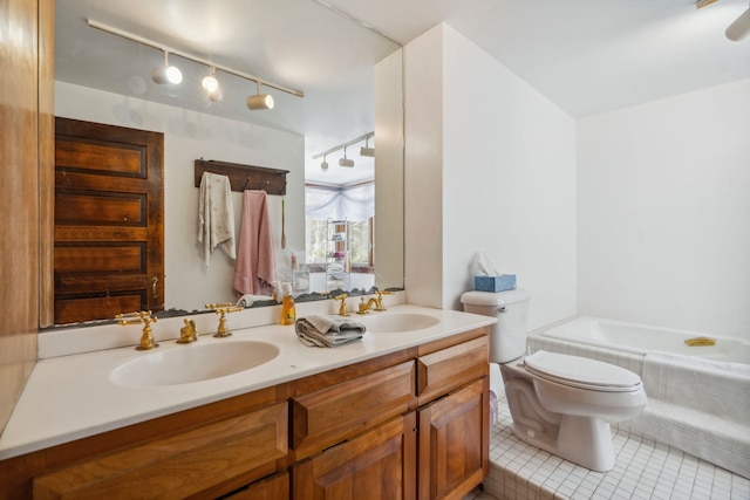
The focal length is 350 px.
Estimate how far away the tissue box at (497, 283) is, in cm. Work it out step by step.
Endpoints: (473, 284), (516, 282)
Physical size ≈ 24.0 cm
Size in the image = √((516 - 473)² + (284 - 282)²) = 43 px
Distance from the camera = focal length × physical size / size in the image = 350 × 24.0 / 43 = 195.3 cm
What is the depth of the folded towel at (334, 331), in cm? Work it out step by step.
Endpoints: (294, 330), (365, 333)
Physical size ≈ 24.1 cm
Size in the image = √((365 - 294)² + (333 - 330)²) = 71 px
Distance from the camera = focal length × physical size / size in the image = 350 × 24.1 / 71 = 118.8 cm
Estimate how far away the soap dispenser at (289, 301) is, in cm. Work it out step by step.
Endpoints: (288, 283), (288, 325)
Physical size ≈ 17.9 cm
Size in the image = 325 - 283 = 42 px
Distance from the camera = focal length × physical size / size in the image = 350 × 17.9 / 42 = 149.2 cm
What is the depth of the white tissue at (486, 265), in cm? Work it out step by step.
Endpoints: (472, 272), (500, 272)
Physical size ≈ 16.1 cm
Size in the image = 500 - 472 = 28 px
Distance from the camera = focal length × physical size / size in the image = 350 × 16.1 / 28 = 201.3 cm
